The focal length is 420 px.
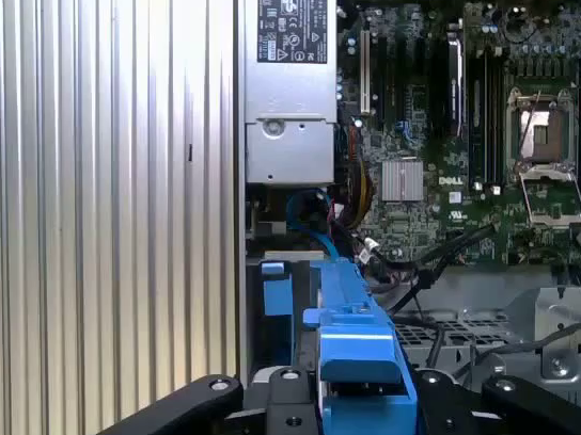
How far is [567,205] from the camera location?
45.0cm

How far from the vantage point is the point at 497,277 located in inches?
18.32

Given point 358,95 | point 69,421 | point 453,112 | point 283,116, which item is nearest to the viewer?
point 283,116

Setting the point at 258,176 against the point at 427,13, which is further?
the point at 427,13

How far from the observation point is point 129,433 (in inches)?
3.51

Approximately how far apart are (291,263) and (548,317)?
247 millimetres

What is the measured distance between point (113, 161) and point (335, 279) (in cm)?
36.2

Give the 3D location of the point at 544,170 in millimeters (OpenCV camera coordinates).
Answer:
(274, -51, 441)

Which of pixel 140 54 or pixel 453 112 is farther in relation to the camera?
pixel 140 54

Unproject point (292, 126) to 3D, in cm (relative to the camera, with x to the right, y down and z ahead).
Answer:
(0.1, -6.5, 30.2)

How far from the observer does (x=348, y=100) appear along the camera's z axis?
44.2 centimetres

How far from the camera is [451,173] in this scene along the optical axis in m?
0.448

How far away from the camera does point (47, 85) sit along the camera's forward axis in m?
0.465

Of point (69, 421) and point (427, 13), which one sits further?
point (69, 421)

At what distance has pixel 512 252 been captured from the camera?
0.452 meters

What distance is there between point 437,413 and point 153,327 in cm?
42.8

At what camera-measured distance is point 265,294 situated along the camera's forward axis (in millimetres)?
315

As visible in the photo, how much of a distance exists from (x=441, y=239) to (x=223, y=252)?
9.42 inches

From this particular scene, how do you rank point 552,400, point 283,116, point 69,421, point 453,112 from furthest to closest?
point 69,421
point 453,112
point 283,116
point 552,400

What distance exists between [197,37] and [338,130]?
0.678ft

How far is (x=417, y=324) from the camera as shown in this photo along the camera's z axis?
0.438 meters

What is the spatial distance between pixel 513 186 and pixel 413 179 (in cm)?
11.3

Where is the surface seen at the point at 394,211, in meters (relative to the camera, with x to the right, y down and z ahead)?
(0.112, -0.006, 0.449)
